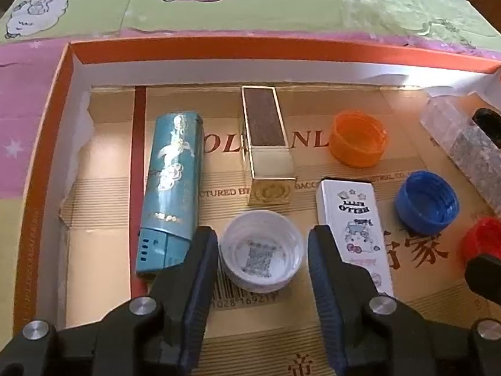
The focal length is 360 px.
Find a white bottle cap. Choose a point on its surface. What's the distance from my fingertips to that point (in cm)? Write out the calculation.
Where the fingertips would meet: pixel (265, 237), depth ≈ 13.1 cm
White bottle cap: pixel (262, 257), depth ≈ 12.9 cm
Ahead = object depth - fingertip depth = 12.9 - 13.1 = -0.2 cm
Right of the fingertips ≈ -0.1 cm
Down from the fingertips ≈ 0.7 cm
Straight-line distance = sqrt(ahead^2 + right^2 + down^2) = sqrt((-0.2)^2 + (-0.1)^2 + 0.7^2) = 0.7 cm
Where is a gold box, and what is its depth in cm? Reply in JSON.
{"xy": [267, 150], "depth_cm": 15.0}
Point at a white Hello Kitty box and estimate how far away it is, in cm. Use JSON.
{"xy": [355, 232], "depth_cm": 13.5}
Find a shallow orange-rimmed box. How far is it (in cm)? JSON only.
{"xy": [269, 52], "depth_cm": 19.2}
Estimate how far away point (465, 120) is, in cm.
19.1
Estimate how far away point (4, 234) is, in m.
0.12
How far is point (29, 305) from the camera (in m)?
0.09
